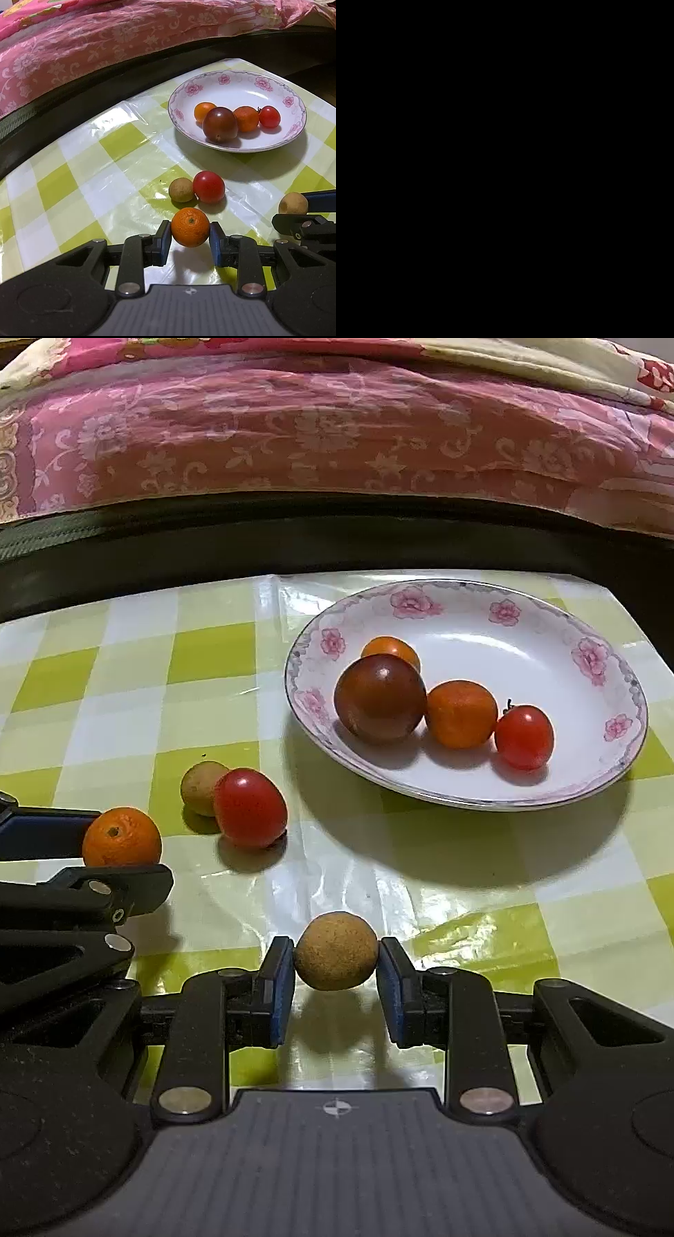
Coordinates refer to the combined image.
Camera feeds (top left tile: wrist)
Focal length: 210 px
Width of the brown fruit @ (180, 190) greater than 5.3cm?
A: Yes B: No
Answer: B: No
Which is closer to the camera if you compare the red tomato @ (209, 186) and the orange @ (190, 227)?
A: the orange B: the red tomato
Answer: A: the orange
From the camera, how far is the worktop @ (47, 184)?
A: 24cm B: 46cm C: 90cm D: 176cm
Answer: A: 24cm
